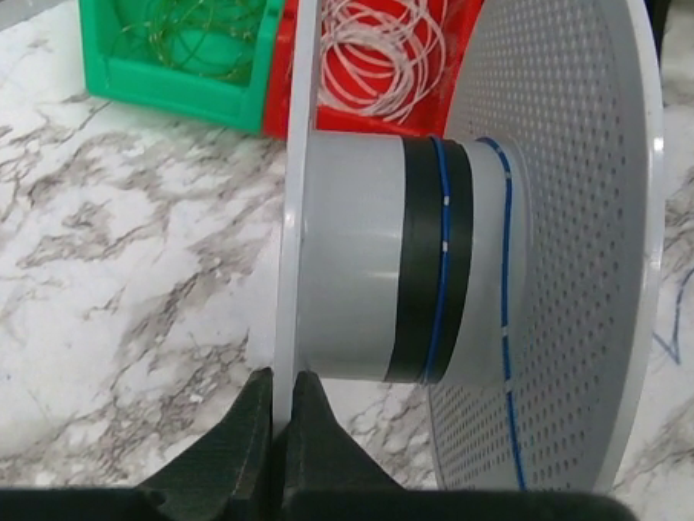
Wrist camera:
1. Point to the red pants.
Not in frame
2. Can you see the grey core? (Y/N)
Y
